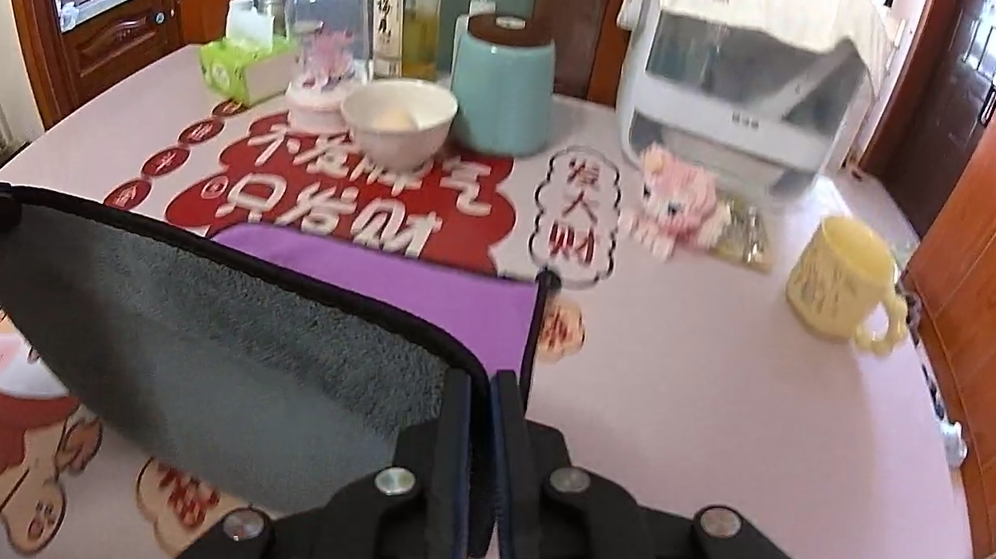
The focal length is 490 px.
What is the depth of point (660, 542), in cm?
6.5
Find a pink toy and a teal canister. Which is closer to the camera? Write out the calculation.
Pink toy: pixel (677, 209), depth ≈ 40.0 cm
Teal canister: pixel (504, 57), depth ≈ 44.2 cm
Comparison: 40.0 < 44.2
Answer: pink toy
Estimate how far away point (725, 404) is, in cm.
31.5
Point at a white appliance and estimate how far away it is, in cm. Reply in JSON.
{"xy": [757, 50], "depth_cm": 40.3}
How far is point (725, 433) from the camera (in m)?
0.30
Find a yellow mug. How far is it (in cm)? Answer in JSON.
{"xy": [846, 270], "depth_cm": 32.5}
